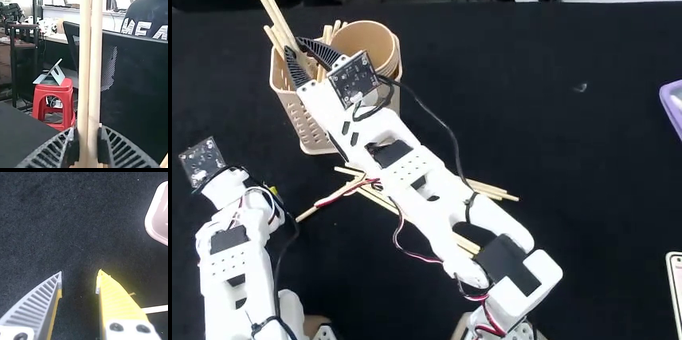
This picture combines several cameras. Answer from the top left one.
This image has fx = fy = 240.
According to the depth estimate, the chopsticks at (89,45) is 136 millimetres from the camera.
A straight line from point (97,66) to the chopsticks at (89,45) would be 12 millimetres long.
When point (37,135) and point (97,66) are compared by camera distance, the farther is point (37,135).
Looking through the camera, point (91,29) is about 136 millimetres away.
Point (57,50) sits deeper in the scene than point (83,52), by 2315 millimetres.
